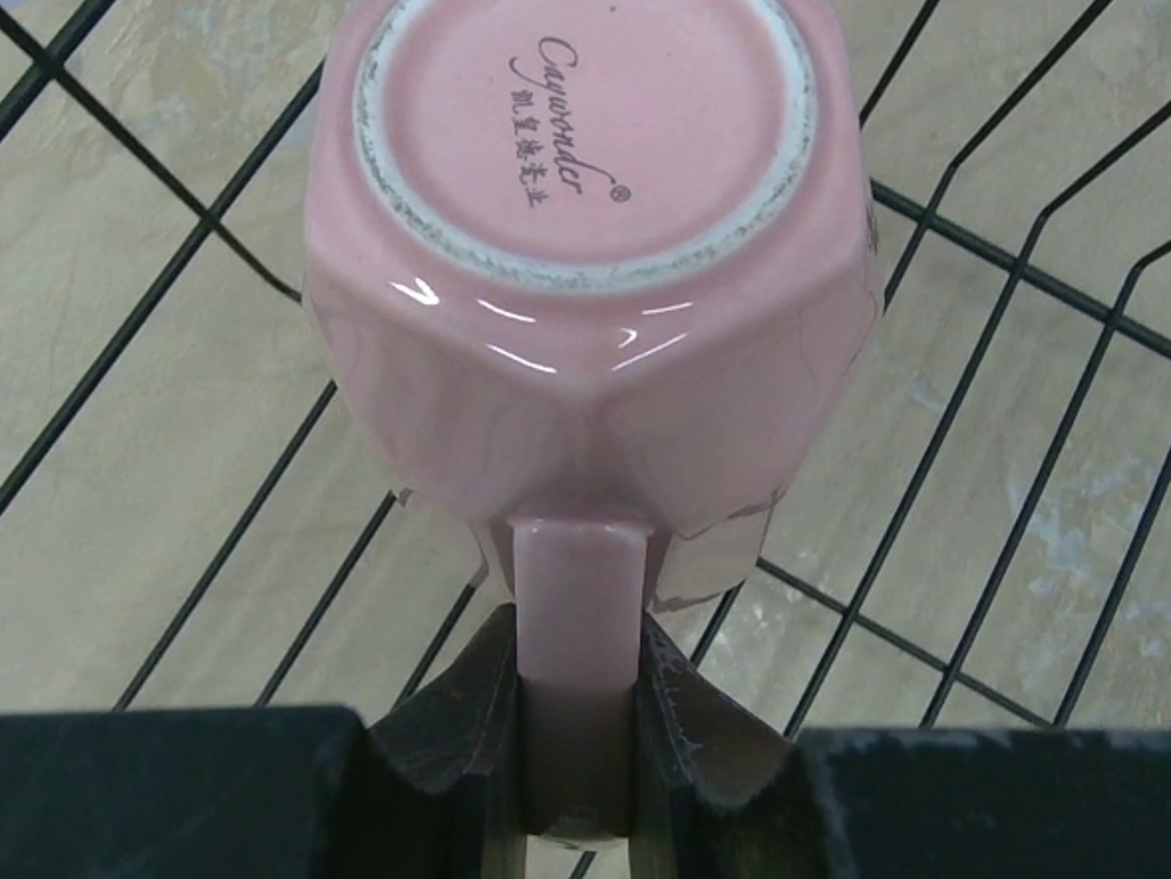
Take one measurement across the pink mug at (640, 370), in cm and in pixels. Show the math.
True span ≈ 6.1 cm
Edge pixels: (357, 418), (869, 332)
Span in the image = √((869 - 357)² + (418 - 332)²) = 519 px
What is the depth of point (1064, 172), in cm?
24.7
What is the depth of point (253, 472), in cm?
21.9
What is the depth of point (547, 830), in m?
0.106
